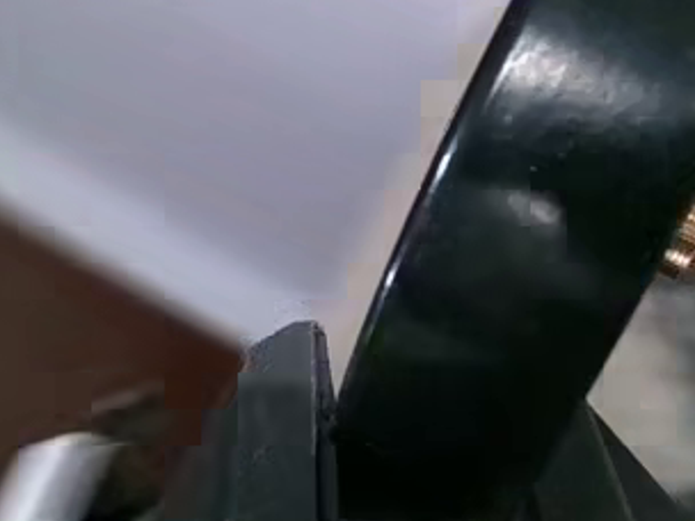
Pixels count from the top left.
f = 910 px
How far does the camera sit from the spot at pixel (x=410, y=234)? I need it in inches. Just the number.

2.5

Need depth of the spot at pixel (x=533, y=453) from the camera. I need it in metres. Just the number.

0.064

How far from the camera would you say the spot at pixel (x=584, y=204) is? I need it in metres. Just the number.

0.062

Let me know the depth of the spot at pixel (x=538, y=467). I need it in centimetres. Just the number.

6.5

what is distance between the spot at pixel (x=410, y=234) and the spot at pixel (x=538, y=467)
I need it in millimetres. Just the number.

19

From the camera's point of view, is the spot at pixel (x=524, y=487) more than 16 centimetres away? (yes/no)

No.

